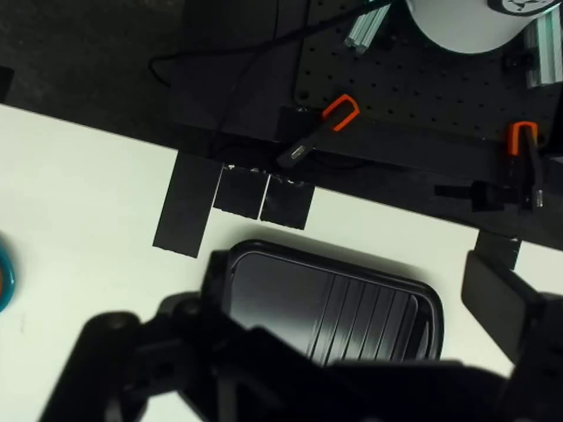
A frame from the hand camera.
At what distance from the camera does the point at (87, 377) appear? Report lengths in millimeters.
88 millimeters
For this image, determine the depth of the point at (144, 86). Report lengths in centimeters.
124.0 centimeters
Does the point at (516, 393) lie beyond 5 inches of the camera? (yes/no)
No
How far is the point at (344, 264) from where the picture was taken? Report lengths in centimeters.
46.1 centimeters
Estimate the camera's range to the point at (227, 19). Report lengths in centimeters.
48.2 centimeters
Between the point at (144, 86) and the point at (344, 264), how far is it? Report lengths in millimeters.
1001 millimeters
